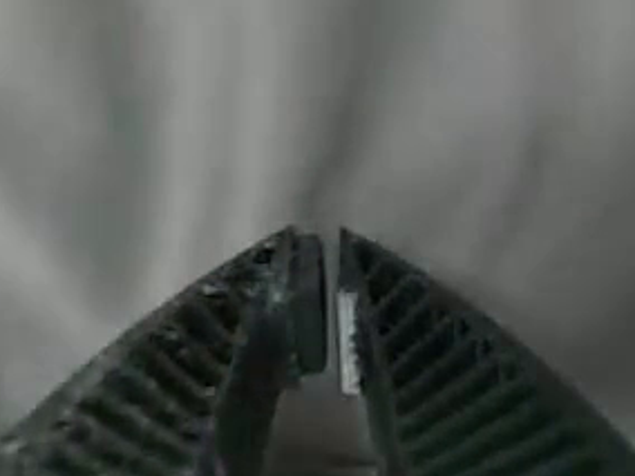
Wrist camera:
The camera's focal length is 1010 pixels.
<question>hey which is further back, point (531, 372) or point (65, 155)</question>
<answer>point (65, 155)</answer>
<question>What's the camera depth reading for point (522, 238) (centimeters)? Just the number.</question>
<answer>13.7</answer>
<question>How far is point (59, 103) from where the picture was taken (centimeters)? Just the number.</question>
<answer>13.6</answer>
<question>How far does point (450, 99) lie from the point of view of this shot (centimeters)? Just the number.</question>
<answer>13.0</answer>
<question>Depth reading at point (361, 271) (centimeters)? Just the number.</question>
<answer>12.8</answer>
